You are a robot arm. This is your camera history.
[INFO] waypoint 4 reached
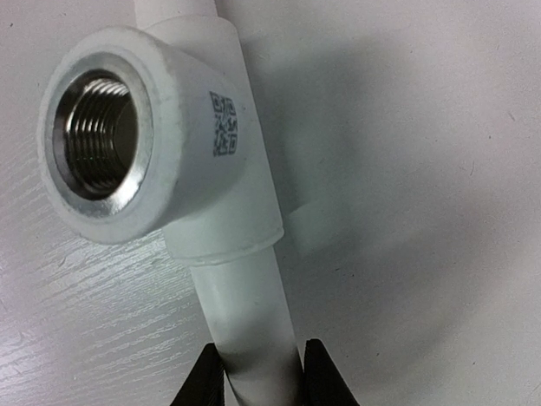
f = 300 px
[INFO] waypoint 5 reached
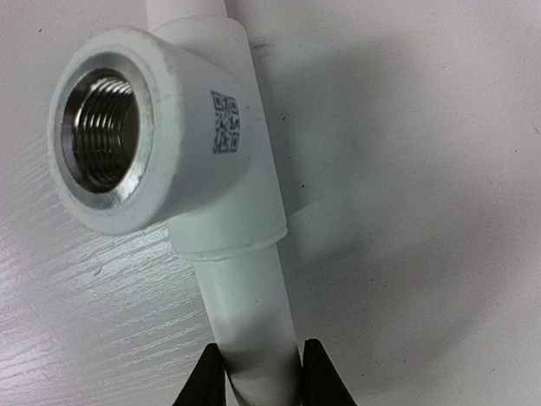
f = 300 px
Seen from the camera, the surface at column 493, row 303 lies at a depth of 11 centimeters.
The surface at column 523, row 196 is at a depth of 11 centimeters.
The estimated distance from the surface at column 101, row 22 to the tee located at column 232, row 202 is 10 centimeters.
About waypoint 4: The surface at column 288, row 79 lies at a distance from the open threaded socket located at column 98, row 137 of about 7 centimeters.
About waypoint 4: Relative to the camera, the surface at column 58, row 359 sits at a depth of 10 centimeters.
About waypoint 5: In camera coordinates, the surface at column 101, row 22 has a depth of 9 centimeters.
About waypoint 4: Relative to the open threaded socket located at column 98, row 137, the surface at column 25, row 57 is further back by 3 centimeters.
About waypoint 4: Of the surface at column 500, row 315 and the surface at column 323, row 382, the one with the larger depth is the surface at column 500, row 315.
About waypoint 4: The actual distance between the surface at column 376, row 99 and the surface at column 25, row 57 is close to 14 centimeters.
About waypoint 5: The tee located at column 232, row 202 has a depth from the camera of 7 centimeters.
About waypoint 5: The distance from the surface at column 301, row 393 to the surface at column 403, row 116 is 10 centimeters.
